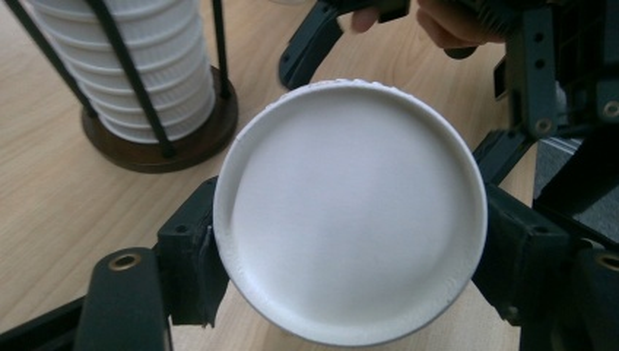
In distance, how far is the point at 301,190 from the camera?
7.4cm

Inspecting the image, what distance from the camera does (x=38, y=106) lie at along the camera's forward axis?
0.229 m

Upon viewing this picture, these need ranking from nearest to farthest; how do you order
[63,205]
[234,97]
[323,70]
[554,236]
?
1. [554,236]
2. [63,205]
3. [234,97]
4. [323,70]

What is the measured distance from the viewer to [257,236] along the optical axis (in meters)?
0.075

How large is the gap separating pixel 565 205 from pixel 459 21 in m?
0.440

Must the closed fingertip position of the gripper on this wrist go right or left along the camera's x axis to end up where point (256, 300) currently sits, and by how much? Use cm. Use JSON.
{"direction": "left", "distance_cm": 2.2}

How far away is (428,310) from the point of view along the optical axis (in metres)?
0.070

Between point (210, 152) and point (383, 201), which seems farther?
point (210, 152)

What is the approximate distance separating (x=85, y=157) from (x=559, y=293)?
0.255m

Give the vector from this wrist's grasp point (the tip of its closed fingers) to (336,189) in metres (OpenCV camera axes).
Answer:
(-0.003, -0.004, -0.040)

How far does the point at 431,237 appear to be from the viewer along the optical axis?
73mm

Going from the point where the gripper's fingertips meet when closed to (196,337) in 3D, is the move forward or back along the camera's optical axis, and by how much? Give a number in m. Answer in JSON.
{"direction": "forward", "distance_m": 0.054}

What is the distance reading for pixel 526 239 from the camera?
67 mm

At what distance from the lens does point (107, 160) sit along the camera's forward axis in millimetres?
213

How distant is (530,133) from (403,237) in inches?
3.47

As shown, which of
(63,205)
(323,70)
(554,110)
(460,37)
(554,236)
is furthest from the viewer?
(323,70)

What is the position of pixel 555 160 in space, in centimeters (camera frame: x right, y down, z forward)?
(86.7, -5.5, 110.9)

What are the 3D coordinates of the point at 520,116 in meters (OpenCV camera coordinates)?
(0.085, -0.024, 0.128)

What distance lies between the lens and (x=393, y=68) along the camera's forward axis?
30.8 cm

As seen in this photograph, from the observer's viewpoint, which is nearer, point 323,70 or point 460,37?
point 460,37

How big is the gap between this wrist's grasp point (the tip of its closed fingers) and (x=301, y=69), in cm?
6.4

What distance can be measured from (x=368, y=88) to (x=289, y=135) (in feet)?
0.067

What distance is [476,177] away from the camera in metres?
0.069

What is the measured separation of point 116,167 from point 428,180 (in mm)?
211

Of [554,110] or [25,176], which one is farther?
[25,176]

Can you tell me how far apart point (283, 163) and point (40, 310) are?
0.178m

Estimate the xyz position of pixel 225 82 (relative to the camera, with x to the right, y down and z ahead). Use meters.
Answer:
(-0.062, -0.068, 0.231)
